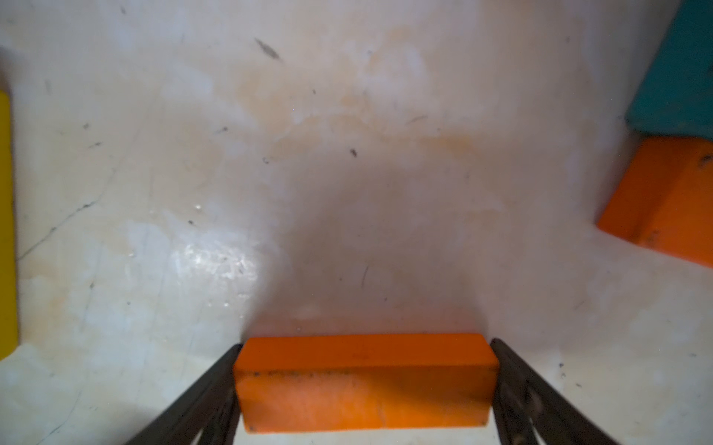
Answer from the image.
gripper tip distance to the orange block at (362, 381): 13mm.
